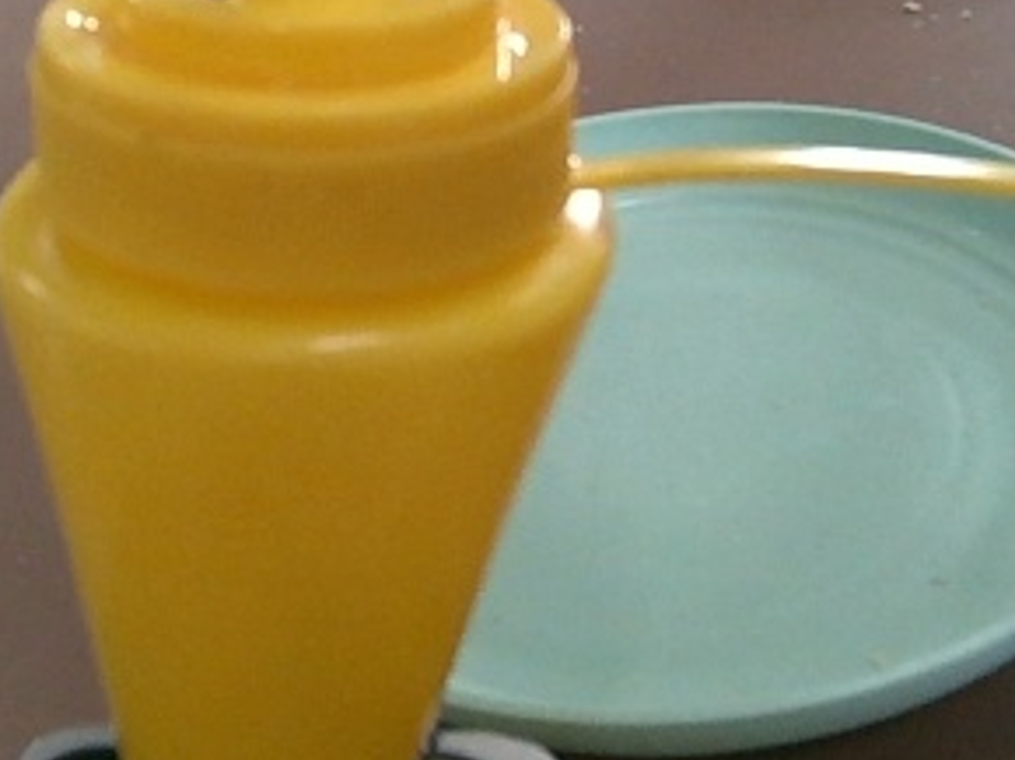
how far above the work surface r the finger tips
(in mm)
59

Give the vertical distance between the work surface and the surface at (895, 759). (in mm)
0

